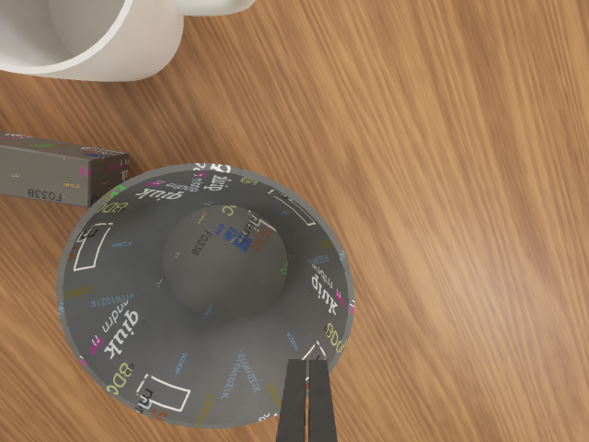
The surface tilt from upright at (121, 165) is 0 deg.
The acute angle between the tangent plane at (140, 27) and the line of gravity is 3 deg.
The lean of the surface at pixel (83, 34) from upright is 90 deg.
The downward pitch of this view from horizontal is 74 deg.
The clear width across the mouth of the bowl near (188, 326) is 5 inches.
